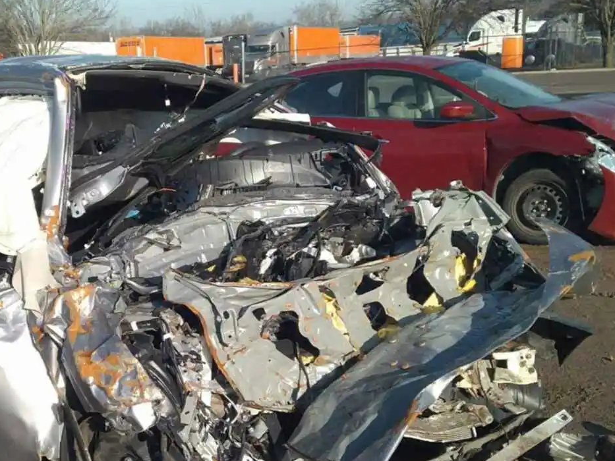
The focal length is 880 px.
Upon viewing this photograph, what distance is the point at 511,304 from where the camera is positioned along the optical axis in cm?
376

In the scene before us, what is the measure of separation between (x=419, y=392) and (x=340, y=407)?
1.02 ft

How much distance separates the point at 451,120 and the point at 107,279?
541 centimetres

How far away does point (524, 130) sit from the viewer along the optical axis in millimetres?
8065

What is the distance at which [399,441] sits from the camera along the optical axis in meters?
3.02

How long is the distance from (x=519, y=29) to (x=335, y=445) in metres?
45.0

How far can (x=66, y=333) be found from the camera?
321cm

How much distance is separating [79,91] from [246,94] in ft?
2.50

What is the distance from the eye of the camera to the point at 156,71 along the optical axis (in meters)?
4.35

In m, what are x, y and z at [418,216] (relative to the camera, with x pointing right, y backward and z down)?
(0.50, -4.19, -0.06)

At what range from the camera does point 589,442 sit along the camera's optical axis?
420cm

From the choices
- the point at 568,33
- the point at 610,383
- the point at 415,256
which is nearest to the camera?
the point at 415,256

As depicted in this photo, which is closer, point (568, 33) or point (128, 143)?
point (128, 143)

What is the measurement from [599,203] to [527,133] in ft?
2.79

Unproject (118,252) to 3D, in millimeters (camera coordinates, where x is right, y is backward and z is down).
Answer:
(-805, -3681, 91)

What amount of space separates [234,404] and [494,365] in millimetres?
1223

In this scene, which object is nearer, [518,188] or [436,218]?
[436,218]

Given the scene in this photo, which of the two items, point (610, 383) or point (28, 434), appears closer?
point (28, 434)

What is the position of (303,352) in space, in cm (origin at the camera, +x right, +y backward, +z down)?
(-2, -349, 48)

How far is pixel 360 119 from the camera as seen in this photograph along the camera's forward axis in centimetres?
871

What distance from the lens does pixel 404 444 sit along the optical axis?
360cm

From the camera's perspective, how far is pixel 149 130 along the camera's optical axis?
4853mm

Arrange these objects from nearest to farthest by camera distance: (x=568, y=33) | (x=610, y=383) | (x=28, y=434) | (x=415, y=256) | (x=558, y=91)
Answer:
(x=28, y=434) < (x=415, y=256) < (x=610, y=383) < (x=558, y=91) < (x=568, y=33)
